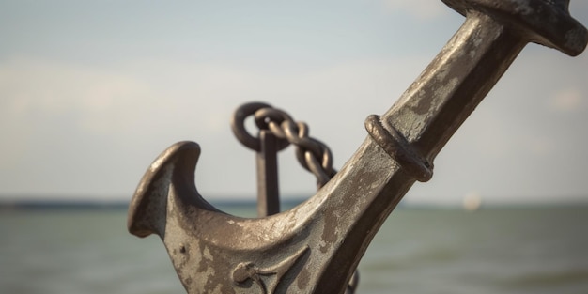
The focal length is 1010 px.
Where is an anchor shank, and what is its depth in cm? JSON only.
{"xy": [454, 83], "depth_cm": 188.8}
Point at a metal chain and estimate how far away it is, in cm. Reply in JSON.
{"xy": [287, 135], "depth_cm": 242.9}
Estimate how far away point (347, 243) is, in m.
1.959
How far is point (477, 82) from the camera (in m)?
1.884
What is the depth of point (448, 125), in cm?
190.2
